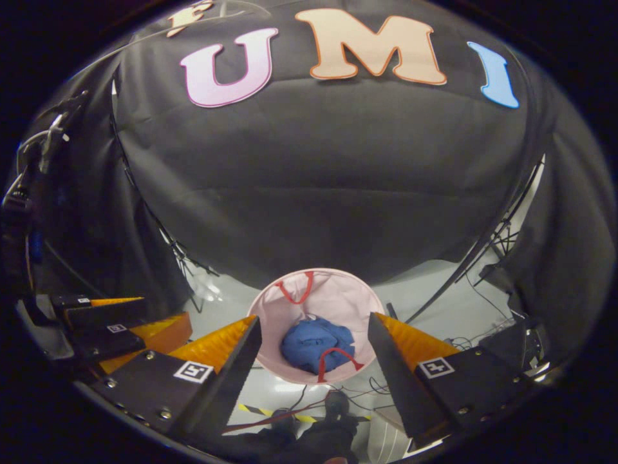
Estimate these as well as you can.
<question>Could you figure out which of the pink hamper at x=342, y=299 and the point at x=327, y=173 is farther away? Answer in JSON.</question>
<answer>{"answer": "pink hamper at x=342, y=299"}</answer>
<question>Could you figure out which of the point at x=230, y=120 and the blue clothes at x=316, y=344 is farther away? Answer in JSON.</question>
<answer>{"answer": "blue clothes at x=316, y=344"}</answer>
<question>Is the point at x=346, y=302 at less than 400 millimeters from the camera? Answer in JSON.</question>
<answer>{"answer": false}</answer>
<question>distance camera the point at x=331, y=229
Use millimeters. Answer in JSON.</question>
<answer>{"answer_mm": 636}</answer>
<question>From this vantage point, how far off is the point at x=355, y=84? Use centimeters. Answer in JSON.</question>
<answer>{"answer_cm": 34.9}</answer>
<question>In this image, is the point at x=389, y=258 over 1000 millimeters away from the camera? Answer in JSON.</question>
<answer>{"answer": false}</answer>
